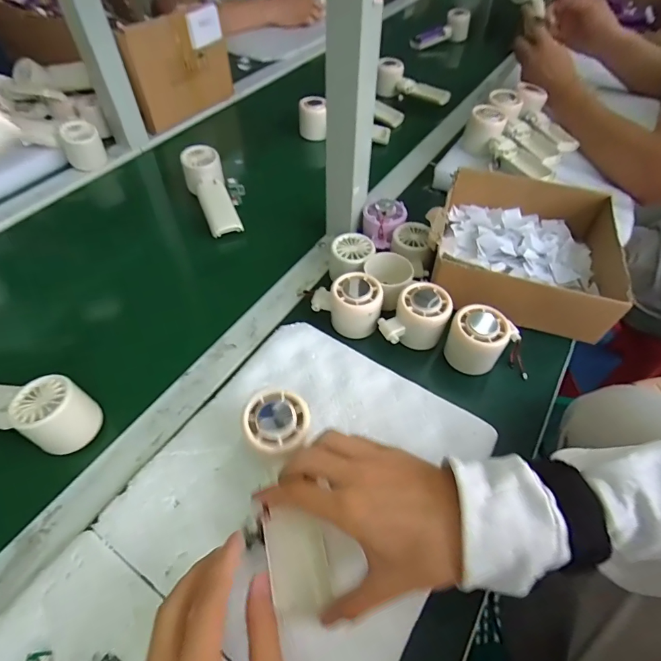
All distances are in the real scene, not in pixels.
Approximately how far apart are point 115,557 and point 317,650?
170mm

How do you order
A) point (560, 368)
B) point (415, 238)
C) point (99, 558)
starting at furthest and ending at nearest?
point (415, 238)
point (560, 368)
point (99, 558)

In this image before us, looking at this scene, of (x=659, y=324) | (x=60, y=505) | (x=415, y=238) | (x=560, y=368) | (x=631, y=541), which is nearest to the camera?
(x=631, y=541)

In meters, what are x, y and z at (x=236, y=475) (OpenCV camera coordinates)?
(-0.082, 0.127, 0.361)

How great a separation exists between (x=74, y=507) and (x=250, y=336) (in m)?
0.226

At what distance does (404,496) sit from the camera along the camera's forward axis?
0.860ft

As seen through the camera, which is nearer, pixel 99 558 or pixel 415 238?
pixel 99 558

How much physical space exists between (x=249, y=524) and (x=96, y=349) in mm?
589

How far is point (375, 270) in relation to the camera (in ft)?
1.558

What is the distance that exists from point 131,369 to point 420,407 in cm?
61.0

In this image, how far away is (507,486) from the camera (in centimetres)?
25.4

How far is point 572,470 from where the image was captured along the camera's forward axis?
0.270 meters

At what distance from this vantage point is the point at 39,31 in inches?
30.85

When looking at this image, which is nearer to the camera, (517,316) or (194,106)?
(517,316)

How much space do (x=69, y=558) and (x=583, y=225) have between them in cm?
66.8

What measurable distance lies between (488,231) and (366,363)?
240mm

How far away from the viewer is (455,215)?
0.564 m

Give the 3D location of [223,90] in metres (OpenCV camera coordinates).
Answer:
(-0.210, -0.471, 0.813)

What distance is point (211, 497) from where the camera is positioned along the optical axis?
351 mm

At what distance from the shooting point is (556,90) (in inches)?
28.31

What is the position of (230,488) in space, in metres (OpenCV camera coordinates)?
(-0.086, 0.136, 0.354)

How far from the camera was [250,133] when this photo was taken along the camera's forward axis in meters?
0.810
